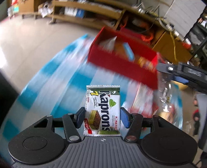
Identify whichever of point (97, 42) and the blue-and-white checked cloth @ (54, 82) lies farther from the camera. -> Point (97, 42).
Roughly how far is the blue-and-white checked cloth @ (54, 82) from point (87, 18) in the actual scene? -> 87.4 cm.
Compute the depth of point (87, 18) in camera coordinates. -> 78.5 cm.
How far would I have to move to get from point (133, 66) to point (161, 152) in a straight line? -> 24.9 cm.
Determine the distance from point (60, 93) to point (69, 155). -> 20.7 cm.
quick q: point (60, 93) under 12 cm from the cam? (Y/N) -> N.
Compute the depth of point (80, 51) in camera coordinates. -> 32.0 cm.
